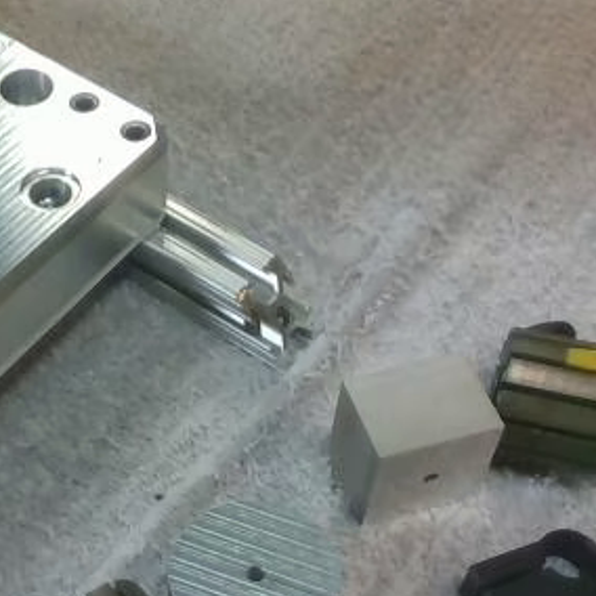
Pushing the small grey block at x=416, y=435 away from the round grey disc: left or right, camera view?
Right
Is pulling the round grey disc to the right in the photo a way to move it away from the small grey block at x=416, y=435?
No
